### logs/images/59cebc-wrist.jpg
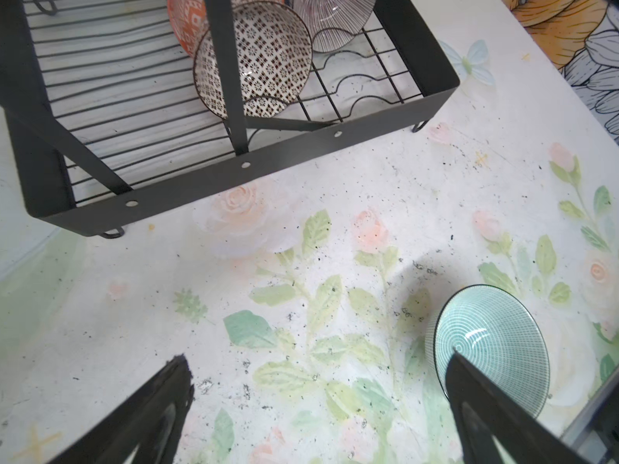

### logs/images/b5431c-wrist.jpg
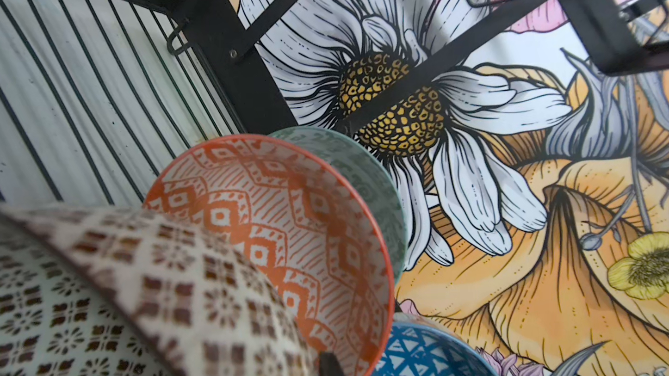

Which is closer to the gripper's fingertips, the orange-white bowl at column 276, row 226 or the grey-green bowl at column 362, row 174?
The orange-white bowl
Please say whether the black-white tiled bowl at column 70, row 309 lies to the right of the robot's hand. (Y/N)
N
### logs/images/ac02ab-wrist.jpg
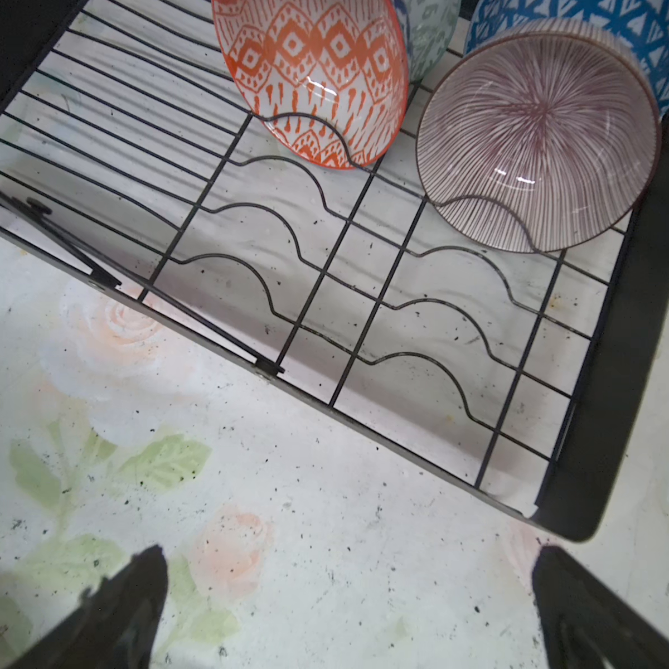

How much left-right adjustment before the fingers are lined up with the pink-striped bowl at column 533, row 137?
Right 0.113 m
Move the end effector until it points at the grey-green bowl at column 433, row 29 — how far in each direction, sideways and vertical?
Right 0.051 m and up 0.148 m
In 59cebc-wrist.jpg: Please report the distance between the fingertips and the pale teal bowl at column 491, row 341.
About 0.258 m
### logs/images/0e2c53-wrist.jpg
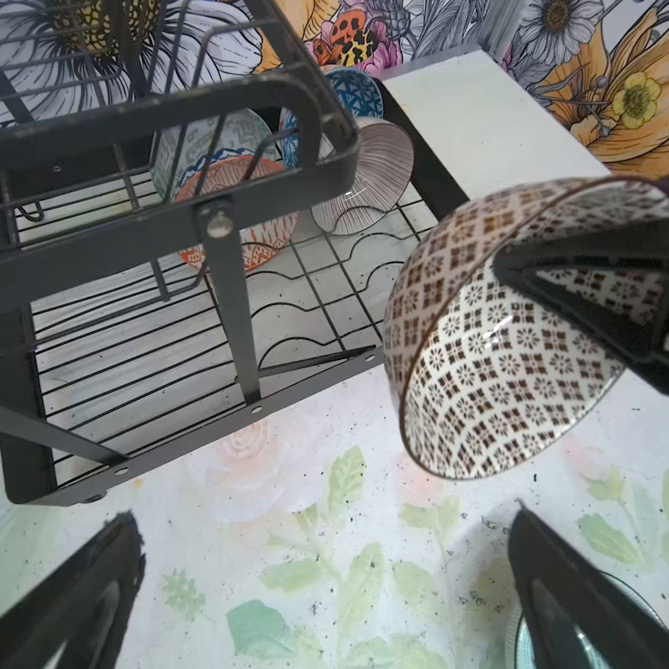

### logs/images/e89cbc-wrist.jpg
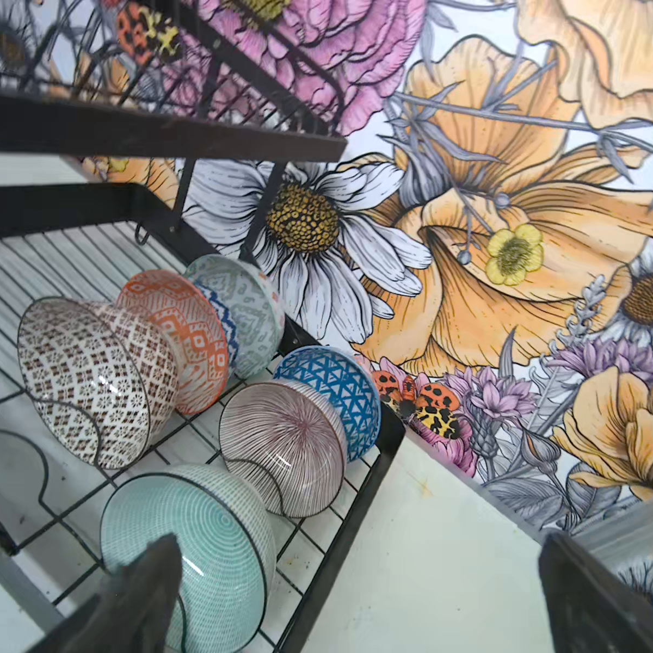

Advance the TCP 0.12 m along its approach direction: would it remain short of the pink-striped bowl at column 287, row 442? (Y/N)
Y
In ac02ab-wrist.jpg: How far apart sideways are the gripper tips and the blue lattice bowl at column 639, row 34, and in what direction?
Right 0.172 m
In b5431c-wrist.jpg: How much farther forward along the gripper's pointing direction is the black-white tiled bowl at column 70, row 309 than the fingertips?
About 0.018 m
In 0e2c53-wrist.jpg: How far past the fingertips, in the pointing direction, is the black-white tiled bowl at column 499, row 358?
About 0.093 m
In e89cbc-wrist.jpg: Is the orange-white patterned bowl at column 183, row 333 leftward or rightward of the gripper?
Left
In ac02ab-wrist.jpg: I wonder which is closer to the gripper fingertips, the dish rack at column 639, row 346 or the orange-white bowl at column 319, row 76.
The dish rack
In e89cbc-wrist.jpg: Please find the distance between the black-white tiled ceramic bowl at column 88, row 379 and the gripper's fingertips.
About 0.292 m
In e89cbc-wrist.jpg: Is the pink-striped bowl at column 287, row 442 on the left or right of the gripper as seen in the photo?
Left
